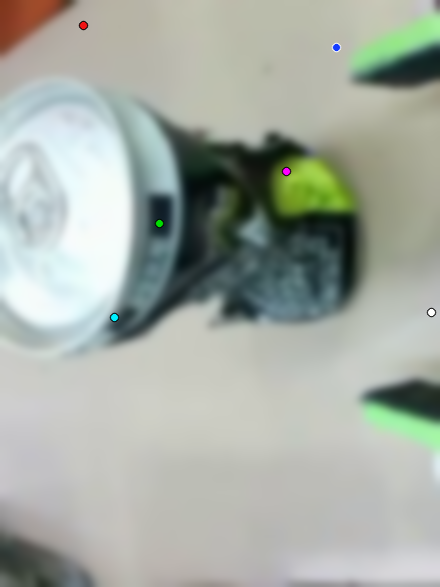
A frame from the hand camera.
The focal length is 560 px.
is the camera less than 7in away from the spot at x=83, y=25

No.

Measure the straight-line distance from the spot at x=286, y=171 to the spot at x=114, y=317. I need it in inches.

Approx. 3.9in.

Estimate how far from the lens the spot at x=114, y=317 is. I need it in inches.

Approx. 3.9in.

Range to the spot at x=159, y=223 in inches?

Approx. 3.8in.

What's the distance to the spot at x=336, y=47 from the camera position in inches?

Approx. 7.7in.

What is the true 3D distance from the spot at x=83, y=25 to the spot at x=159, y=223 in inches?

Approx. 9.6in.

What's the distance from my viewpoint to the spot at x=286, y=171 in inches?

Approx. 6.9in.

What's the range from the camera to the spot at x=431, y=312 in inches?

Approx. 7.0in.

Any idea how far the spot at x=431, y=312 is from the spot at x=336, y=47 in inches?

Approx. 4.2in.

